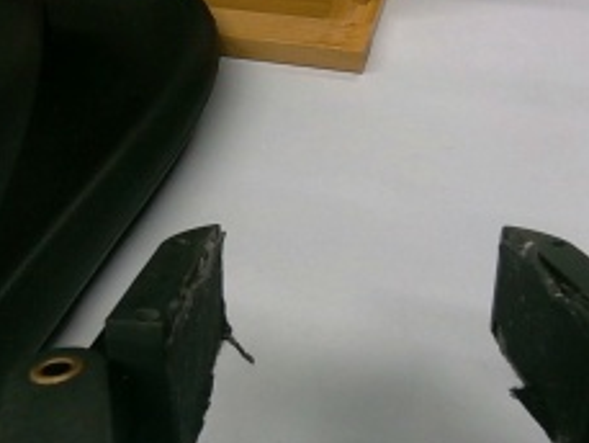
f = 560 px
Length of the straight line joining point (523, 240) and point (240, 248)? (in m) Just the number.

0.091

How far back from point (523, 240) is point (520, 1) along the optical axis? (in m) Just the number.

0.153

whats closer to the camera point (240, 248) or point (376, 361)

point (376, 361)

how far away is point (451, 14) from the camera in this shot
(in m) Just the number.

0.240

